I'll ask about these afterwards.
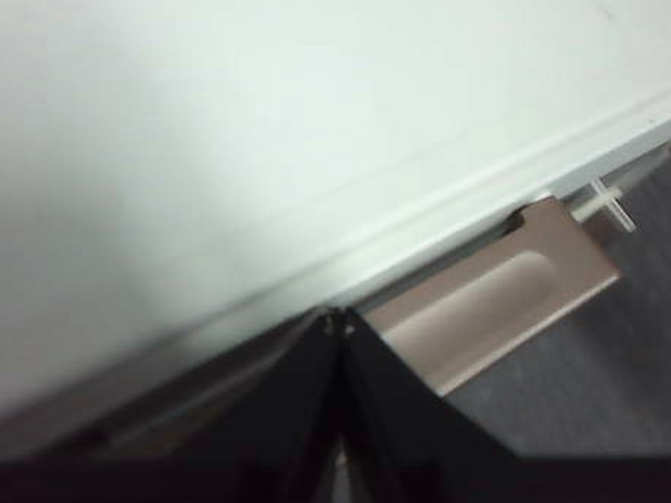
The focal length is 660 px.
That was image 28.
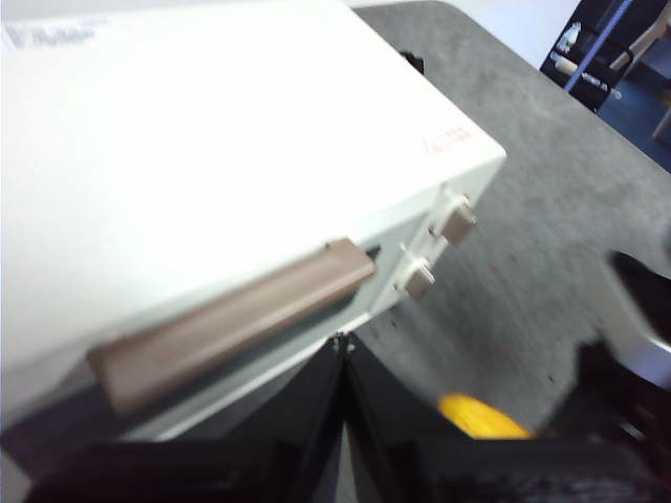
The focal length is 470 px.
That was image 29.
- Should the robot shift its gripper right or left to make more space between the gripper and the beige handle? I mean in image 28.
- left
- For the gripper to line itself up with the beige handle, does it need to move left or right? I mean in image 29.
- left
